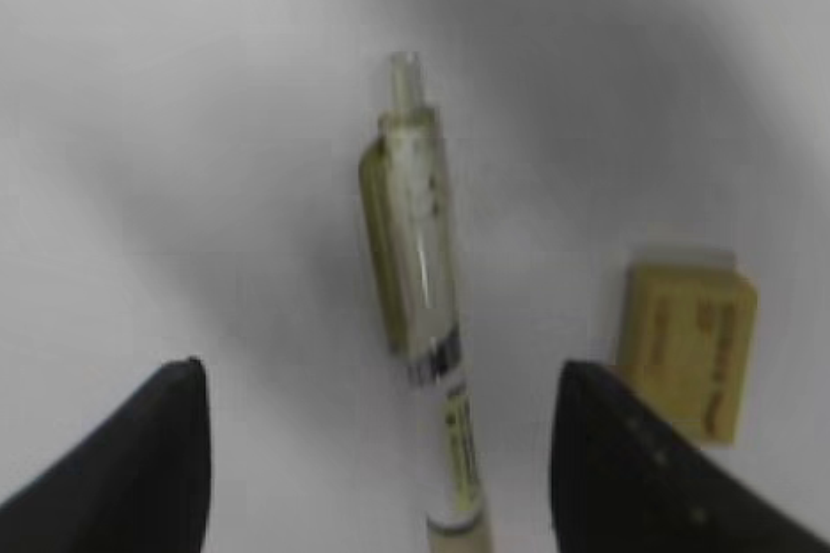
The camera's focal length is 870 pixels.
If the pen located at (405, 179) were pushed sideways until it fit snugly against the yellow eraser located at (689, 316), which way would it travel in the photo, left or right?
A: left
B: right
B
Would pushing the yellow eraser located at (689, 316) toward the gripper mean moving it leftward in the camera's view?
A: no
B: yes
B
